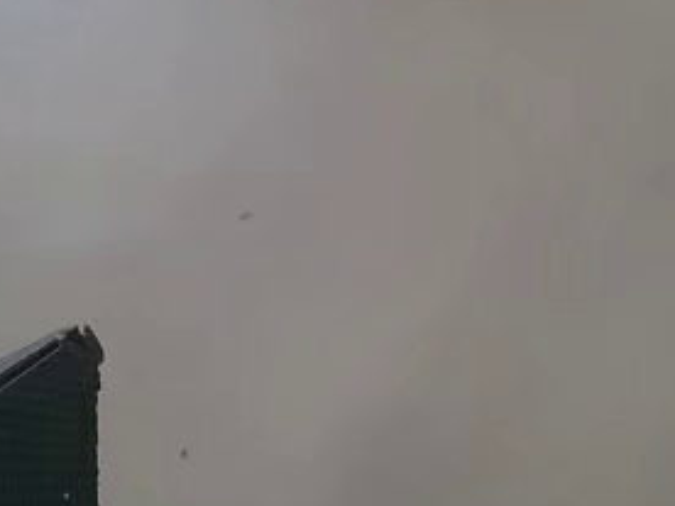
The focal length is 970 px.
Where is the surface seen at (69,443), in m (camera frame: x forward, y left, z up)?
(0.096, 0.027, -0.019)

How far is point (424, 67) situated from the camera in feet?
0.788

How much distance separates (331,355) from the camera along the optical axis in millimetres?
210

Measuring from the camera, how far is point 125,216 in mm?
255

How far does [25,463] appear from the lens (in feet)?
0.284

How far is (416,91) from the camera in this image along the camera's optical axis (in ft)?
0.777

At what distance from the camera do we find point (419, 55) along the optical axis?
0.242 m

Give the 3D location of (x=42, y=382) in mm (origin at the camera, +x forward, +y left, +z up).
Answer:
(94, 29, -13)

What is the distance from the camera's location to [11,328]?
255mm

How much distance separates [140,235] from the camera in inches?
9.82

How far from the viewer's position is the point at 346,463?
197 millimetres

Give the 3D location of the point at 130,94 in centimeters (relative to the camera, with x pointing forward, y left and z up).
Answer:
(27.8, 6.0, 4.6)
